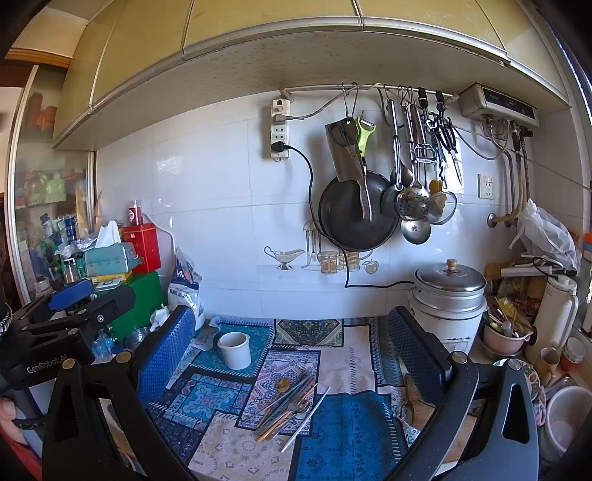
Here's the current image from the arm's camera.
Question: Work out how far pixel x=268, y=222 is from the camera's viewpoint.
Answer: Approximately 74.0 cm

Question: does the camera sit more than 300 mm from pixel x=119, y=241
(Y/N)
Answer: Y

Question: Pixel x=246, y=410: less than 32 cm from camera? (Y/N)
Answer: N

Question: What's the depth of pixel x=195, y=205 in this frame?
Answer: Approximately 77.2 cm

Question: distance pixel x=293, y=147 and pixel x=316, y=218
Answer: Approximately 23.1 cm

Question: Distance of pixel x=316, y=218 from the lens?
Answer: Approximately 71.1 cm

